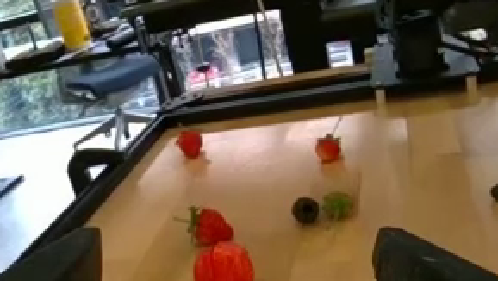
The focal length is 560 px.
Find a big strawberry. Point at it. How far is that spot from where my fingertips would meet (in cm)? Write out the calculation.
Where the fingertips would meet: pixel (242, 255), depth ≈ 11.0 cm
Big strawberry: pixel (204, 230), depth ≈ 49.6 cm
Forward = object depth − fingertip depth = 49.6 − 11.0 = 38.6 cm
Right of the fingertips ≈ 0.1 cm
Down from the fingertips ≈ 4.5 cm
Straight-line distance = √(forward² + right² + down²) = √(38.6² + 0.1² + 4.5²) = 38.9 cm
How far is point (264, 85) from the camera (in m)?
0.873
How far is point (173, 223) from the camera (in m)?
0.558
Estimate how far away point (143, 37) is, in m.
1.293
